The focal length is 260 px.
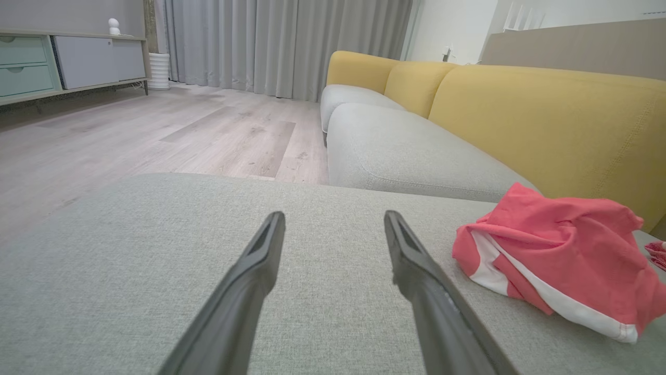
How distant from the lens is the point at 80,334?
165mm

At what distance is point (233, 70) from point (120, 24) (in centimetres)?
123.5

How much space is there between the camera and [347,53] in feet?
8.477

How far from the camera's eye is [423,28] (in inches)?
105.18

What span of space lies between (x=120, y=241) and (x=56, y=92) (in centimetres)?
204.2

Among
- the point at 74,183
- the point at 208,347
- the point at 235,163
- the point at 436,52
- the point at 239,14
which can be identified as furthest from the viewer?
the point at 239,14

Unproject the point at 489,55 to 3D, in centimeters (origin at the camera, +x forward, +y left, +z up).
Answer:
(156.4, -98.5, 90.4)

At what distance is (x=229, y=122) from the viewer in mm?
1996

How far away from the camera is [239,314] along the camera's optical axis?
0.206ft

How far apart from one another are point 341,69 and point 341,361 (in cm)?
282.9

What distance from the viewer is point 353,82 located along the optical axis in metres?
2.637

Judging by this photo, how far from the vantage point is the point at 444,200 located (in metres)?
0.451

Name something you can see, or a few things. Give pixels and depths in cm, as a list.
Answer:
- cabinet [99, 59]: 174.7 cm

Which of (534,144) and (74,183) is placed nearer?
(534,144)

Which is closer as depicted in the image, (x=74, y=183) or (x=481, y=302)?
(x=481, y=302)

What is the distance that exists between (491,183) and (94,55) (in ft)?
8.313

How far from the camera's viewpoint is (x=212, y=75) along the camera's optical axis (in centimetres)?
327.3

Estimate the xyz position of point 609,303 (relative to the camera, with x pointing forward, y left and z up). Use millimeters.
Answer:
(205, -237, -89)
